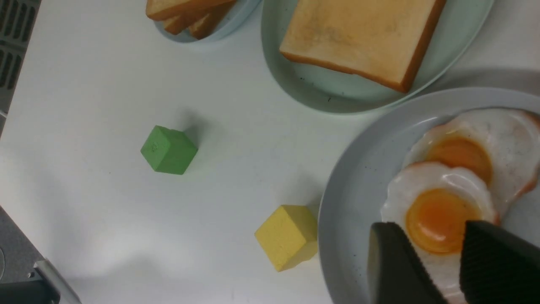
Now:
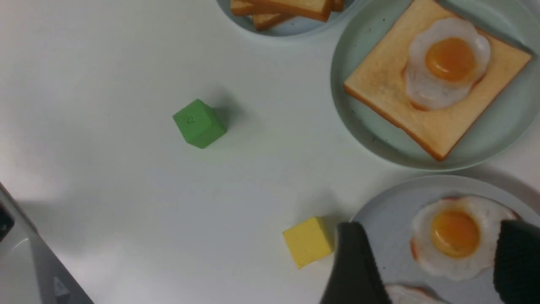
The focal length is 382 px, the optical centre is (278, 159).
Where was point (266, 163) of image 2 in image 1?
[238, 167]
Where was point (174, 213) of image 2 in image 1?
[174, 249]
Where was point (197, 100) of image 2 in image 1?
[156, 127]
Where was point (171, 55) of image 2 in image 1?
[142, 99]
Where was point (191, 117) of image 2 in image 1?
[154, 145]
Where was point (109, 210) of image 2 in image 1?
[126, 264]
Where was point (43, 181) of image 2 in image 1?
[77, 253]
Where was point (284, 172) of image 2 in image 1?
[257, 170]
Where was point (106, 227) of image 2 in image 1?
[126, 281]
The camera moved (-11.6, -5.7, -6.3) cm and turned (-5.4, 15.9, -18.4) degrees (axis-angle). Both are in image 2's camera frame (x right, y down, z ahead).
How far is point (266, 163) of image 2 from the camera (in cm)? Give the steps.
Same point in image 1: (238, 167)
Lens distortion: small
Corrected for the turn = (238, 167) rotated by (5.4, -15.9, 18.4) degrees = (132, 99)
Parallax in x = 132 - 266 = -134 px
Pixels from centre = 132 - 278 = -146 px
Depth = (focal length × move right - pixels from centre × move ahead) / parallax = (382 × (-11.6) - (-146) × (-6.3)) / (-134) = (-4431.2 - 919.8) / (-134) = -5351 / (-134) = 39.9 cm
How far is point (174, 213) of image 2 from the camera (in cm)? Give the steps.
Same point in image 1: (174, 249)
Lens distortion: small
Corrected for the turn = (174, 249) rotated by (5.4, -15.9, 18.4) degrees = (30, 162)
Parallax in x = 30 - 174 = -144 px
Pixels from centre = 30 - 278 = -248 px
Depth = (focal length × move right - pixels from centre × move ahead) / parallax = (382 × (-11.6) - (-248) × (-6.3)) / (-144) = (-4431.2 - 1562.4) / (-144) = -5993.6 / (-144) = 41.6 cm
